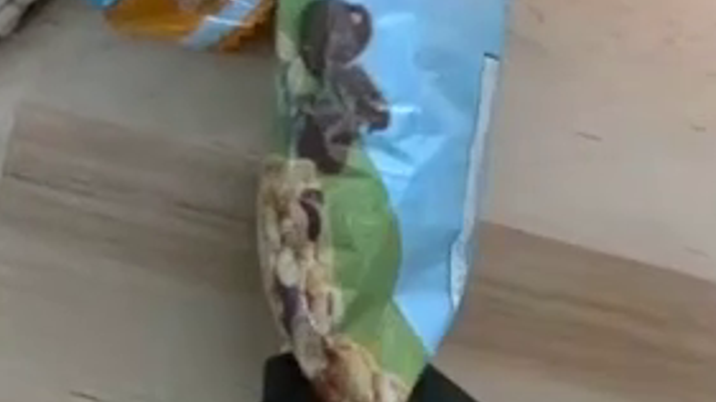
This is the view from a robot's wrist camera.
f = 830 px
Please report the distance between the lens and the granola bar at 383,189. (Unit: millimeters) approx. 88 mm
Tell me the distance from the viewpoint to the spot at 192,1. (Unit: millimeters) approx. 103 mm
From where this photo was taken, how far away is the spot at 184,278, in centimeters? approx. 11.6 cm
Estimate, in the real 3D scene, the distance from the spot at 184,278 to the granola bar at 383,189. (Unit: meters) approx. 0.041 m
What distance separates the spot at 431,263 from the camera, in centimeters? approx. 9.1 cm
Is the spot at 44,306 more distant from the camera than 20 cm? no
